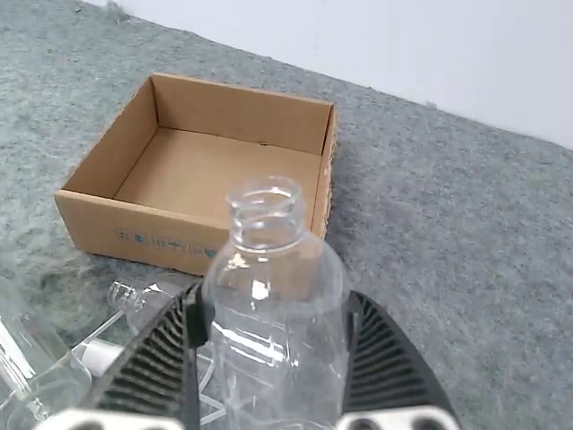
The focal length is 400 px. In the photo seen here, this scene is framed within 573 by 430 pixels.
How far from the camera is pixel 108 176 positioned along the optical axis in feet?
1.119

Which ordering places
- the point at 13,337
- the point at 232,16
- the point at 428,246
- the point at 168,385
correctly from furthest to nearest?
the point at 232,16 → the point at 428,246 → the point at 13,337 → the point at 168,385

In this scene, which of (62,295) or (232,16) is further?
(232,16)

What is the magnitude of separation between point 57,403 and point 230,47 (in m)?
0.469

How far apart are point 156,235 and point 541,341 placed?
289mm

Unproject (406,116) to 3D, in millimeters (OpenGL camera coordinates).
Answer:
(133, 119, -483)

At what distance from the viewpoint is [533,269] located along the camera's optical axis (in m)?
0.343

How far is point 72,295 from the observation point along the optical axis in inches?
11.08

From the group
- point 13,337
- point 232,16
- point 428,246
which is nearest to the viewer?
point 13,337

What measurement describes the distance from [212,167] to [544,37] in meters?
0.363

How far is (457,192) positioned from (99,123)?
0.366 meters

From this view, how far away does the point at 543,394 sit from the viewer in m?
0.271

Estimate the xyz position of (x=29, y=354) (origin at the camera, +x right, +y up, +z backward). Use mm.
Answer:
(-159, -83, -243)

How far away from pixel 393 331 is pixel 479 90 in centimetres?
45.1

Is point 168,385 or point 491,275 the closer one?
point 168,385

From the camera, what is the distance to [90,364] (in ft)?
0.788

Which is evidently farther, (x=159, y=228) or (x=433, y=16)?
(x=433, y=16)

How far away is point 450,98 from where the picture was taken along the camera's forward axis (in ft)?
1.613

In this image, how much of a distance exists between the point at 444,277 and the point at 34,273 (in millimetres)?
309

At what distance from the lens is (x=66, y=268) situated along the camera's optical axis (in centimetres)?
29.6

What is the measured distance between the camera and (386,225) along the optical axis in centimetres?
35.4

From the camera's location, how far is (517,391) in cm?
27.3

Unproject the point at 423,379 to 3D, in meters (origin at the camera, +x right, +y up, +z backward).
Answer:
(0.028, -0.035, -0.087)
